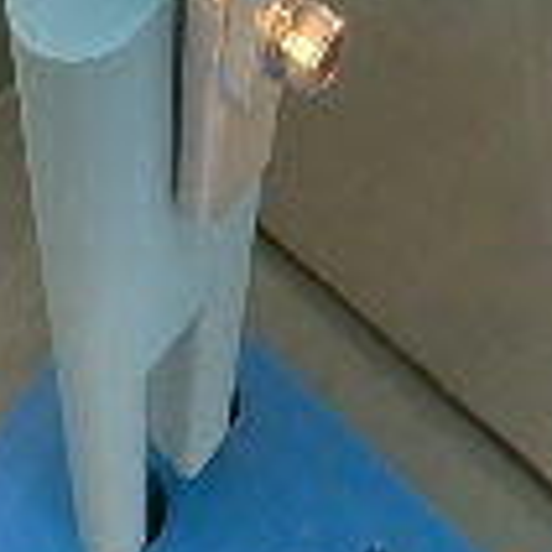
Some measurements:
Question: Compare the surface at (169, 429) with the surface at (393, 210): which one is closer to the camera?
Answer: surface at (169, 429)

Question: What's the camera depth reading for the surface at (492, 210)? [cm] No need to be exact.
Answer: 32

Question: Depth of the surface at (434, 533) from the viewer? [cm] No need to be exact.
Answer: 26

Question: Is the distance from the camera to the surface at (231, 289) greater than the distance to the surface at (44, 85)?
Answer: Yep

Question: What's the distance to the surface at (476, 195) from the camera position? [cm] No need to be exact.
Answer: 32

Question: How much distance lies between the surface at (169, 429) and the surface at (44, 85), point to point? [cm] No need to be exact.
Answer: 13

